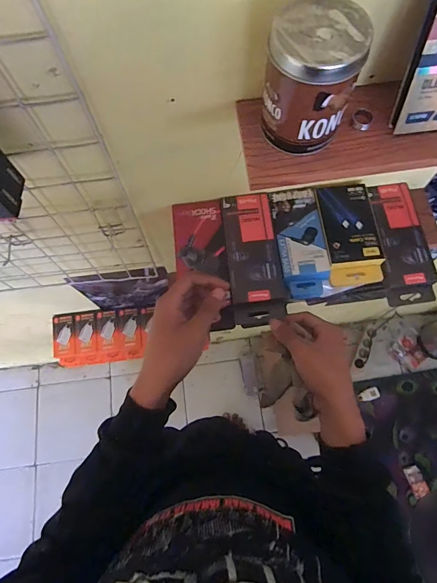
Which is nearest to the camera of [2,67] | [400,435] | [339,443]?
[2,67]

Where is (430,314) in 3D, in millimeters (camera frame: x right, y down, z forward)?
(950, 103, 1609)

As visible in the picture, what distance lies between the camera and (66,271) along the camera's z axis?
26.28 inches

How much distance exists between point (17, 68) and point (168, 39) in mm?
132

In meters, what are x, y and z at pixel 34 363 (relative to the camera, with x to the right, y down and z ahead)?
(-0.762, 0.299, 1.494)

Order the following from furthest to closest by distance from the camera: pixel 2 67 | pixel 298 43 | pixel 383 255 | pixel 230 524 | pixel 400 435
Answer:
1. pixel 400 435
2. pixel 383 255
3. pixel 230 524
4. pixel 2 67
5. pixel 298 43

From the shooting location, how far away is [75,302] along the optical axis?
977mm

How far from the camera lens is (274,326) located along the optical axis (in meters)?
0.472

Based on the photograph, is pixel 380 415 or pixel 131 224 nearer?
pixel 131 224

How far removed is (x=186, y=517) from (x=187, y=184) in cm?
40.8

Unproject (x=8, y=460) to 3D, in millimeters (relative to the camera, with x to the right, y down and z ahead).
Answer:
(-835, 670, 1428)

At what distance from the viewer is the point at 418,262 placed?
0.511m

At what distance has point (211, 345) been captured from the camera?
4.975 ft

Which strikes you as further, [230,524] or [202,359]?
[202,359]

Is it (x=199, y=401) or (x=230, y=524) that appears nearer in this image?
(x=230, y=524)

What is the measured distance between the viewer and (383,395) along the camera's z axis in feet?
4.803

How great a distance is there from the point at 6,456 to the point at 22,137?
1.481 metres

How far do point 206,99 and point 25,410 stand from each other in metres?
1.519

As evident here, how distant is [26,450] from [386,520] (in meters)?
1.408

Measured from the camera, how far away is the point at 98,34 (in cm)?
29.3

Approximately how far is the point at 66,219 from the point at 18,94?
0.215m

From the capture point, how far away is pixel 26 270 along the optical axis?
2.128 feet

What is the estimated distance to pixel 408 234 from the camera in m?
0.525
